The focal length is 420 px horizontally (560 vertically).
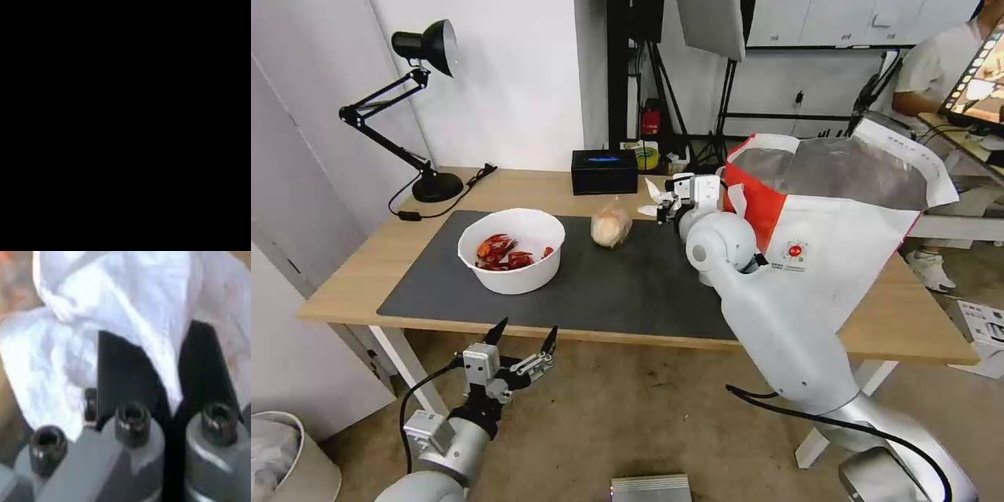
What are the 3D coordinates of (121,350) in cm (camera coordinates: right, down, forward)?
(-0.1, -0.6, 12.0)

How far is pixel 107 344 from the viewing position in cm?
12.0

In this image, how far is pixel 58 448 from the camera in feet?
0.298

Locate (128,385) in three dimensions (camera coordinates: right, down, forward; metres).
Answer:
(0.001, 0.002, 0.110)

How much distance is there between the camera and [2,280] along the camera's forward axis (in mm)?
241

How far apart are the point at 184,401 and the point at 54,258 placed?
5.6 centimetres

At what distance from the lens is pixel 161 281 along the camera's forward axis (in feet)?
0.400

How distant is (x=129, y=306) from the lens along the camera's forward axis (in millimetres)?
117

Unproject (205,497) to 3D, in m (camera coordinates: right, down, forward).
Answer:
(0.018, 0.020, 0.097)

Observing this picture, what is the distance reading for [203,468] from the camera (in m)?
0.094

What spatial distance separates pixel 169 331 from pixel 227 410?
24mm

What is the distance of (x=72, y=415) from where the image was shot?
0.436 ft

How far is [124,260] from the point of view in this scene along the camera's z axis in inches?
4.91

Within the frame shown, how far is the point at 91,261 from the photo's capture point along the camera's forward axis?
0.133m
